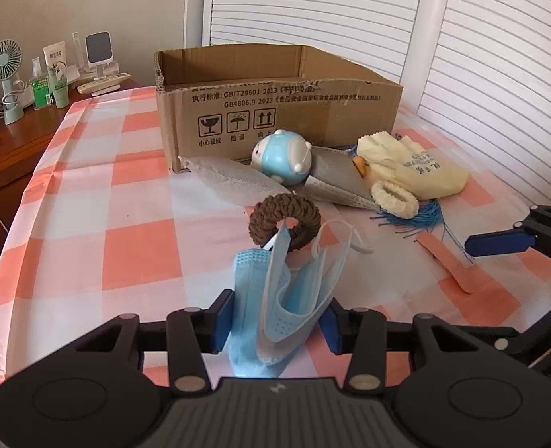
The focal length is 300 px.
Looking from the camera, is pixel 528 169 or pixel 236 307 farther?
pixel 528 169

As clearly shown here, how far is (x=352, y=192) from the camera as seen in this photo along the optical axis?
229 millimetres

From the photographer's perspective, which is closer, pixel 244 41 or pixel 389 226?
pixel 389 226

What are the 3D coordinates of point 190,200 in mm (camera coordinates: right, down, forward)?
(-67, -18, 228)

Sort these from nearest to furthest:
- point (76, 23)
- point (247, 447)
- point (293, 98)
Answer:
1. point (247, 447)
2. point (293, 98)
3. point (76, 23)

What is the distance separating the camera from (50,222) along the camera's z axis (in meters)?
0.190

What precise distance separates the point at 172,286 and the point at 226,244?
4.8 cm

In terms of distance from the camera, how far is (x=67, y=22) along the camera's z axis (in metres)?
0.543

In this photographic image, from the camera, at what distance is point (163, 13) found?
0.743m

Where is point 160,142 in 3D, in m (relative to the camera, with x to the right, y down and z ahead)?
(-0.122, -0.086, 0.291)

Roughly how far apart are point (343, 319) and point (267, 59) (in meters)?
0.450

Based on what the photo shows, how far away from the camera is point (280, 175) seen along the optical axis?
0.737 feet

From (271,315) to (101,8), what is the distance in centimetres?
98.0

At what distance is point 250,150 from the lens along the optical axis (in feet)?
0.856

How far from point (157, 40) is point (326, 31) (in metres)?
0.587

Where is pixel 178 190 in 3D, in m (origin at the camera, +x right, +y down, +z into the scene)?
(-0.080, -0.028, 0.236)

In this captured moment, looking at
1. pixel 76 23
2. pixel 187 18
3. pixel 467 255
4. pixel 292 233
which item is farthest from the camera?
pixel 187 18

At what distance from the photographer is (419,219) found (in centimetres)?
23.1

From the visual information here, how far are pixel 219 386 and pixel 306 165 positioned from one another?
0.195 m

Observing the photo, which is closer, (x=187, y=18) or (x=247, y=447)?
(x=247, y=447)

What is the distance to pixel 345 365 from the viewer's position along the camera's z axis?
140mm

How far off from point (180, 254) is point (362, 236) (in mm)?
129

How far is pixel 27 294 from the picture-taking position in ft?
0.462
